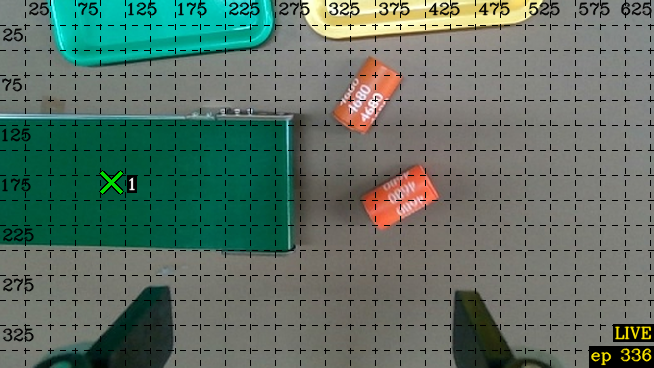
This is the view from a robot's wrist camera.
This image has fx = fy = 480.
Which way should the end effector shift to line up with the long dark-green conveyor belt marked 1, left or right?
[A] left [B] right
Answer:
[A]
